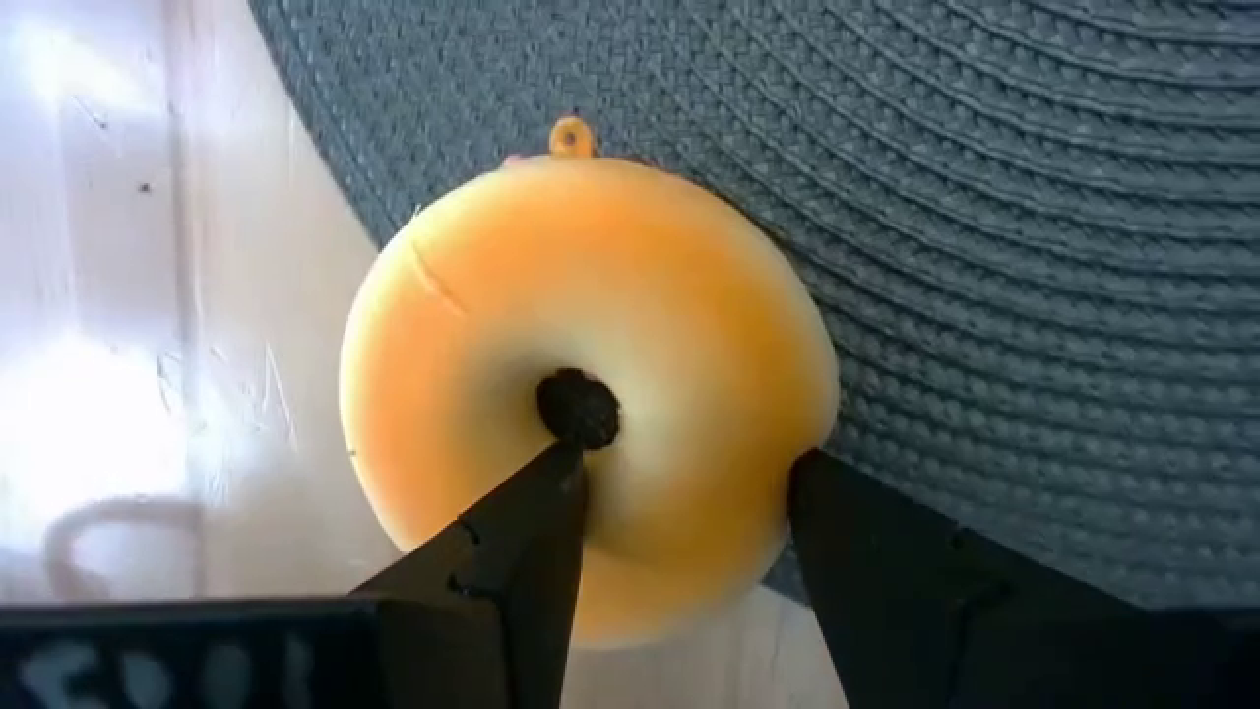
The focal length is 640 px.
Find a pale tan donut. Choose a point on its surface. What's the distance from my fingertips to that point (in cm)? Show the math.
Where the fingertips would meet: pixel (694, 472), depth ≈ 11.0 cm
Pale tan donut: pixel (579, 264), depth ≈ 9.8 cm
Forward = object depth - fingertip depth = 9.8 - 11.0 = -1.2 cm
Right of the fingertips ≈ -1.9 cm
Down from the fingertips ≈ -3.4 cm
Straight-line distance = sqrt(forward^2 + right^2 + down^2) = sqrt((-1.2)^2 + (-1.9)^2 + (-3.4)^2) = 4.1 cm
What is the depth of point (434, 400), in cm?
10.6
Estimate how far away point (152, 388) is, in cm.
15.7
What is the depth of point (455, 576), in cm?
6.2
